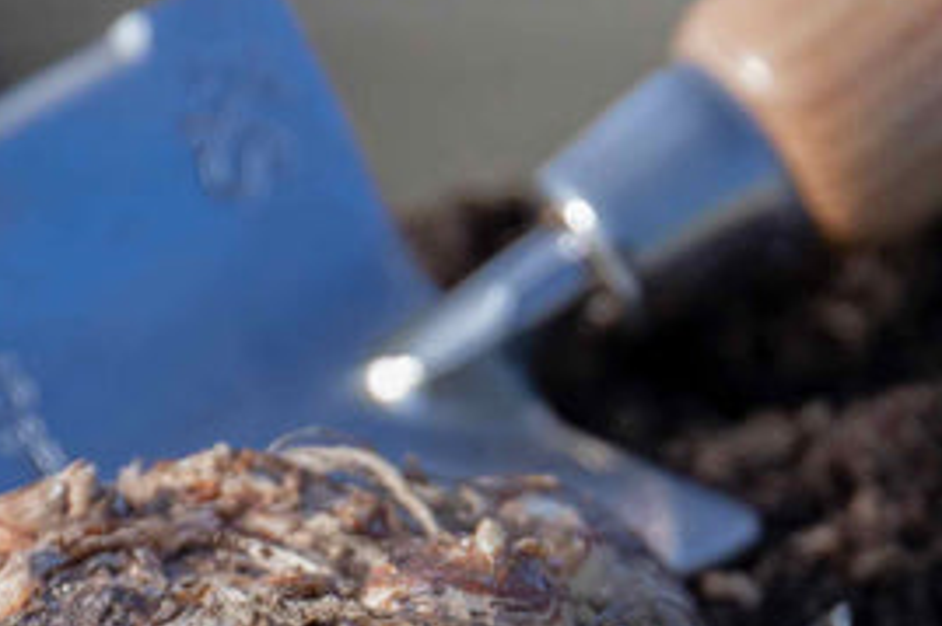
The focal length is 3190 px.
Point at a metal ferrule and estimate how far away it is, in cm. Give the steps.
Location: (677, 194)
Endpoints: (544, 166), (810, 222)
Size in pixels = sqrt((810 - 544)^2 + (222 - 166)^2) = 272 px
True size: about 3.3 cm
Depth = focal length * true size / size in pixels = 3190 * 3.3 / 272 = 38.7 cm
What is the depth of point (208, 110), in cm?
39.5
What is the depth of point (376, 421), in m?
0.378
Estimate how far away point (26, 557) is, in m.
0.295
